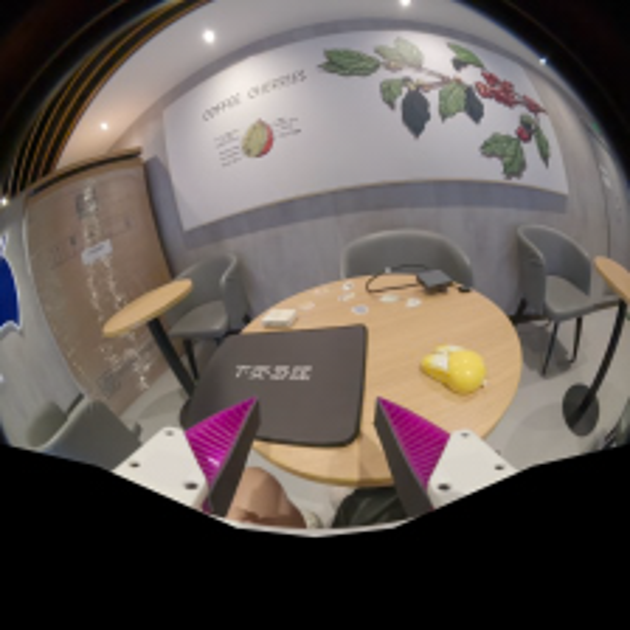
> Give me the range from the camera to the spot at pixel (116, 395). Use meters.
Roughly 1.34 m.
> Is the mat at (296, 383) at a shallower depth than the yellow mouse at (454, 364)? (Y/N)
N.
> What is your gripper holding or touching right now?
The gripper isn't holding anything; its jaws are open and empty.
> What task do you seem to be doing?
Unclear; perhaps handling items on a table.
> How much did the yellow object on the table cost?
Can't tell from the photo.
